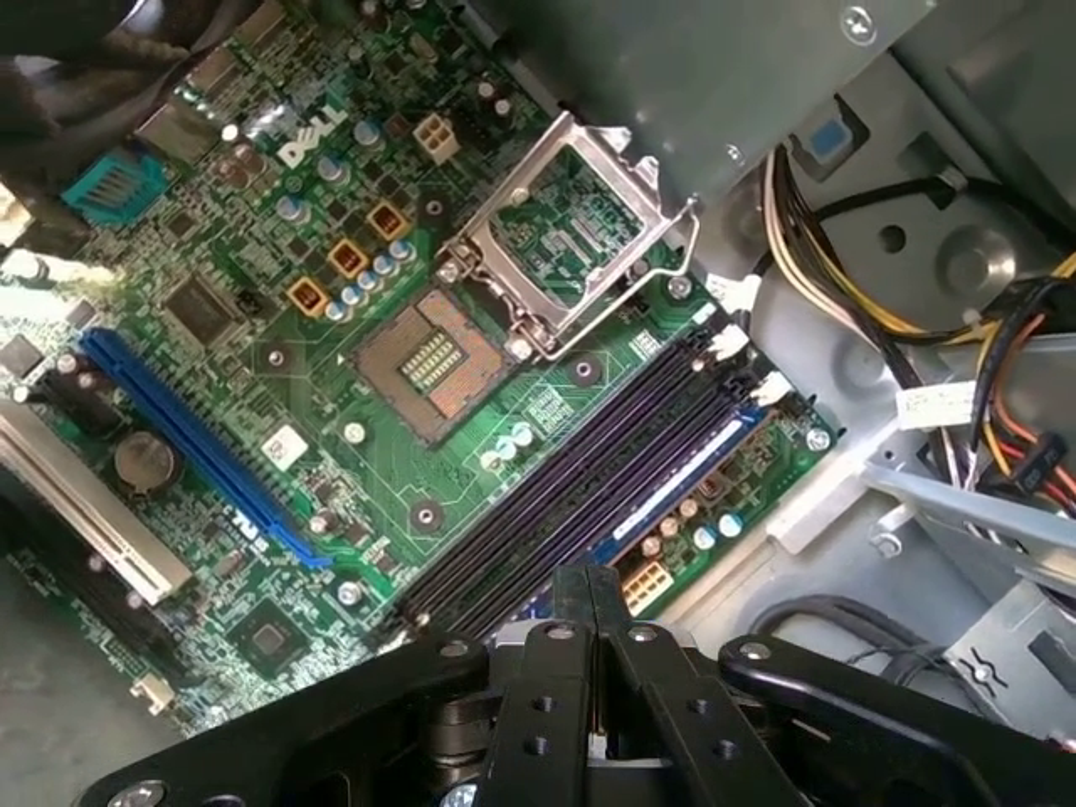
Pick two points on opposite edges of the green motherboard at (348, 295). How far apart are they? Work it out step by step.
Real size ≈ 24.0 cm
Edges: (53, 598), (535, 106)
Apparent size = √((535 - 53)² + (598 - 106)²) = 689 px
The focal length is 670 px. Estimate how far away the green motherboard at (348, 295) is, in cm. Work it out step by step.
Distance = focal length × real size / apparent size = 670 × 24.0 / 689 = 23.3 cm
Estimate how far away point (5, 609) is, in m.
0.221
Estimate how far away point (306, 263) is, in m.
0.225
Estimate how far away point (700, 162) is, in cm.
17.7
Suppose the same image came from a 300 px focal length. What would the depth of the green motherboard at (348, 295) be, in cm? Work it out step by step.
Distance = focal length × real size / apparent size = 300 × 24.0 / 689 = 10.4 cm
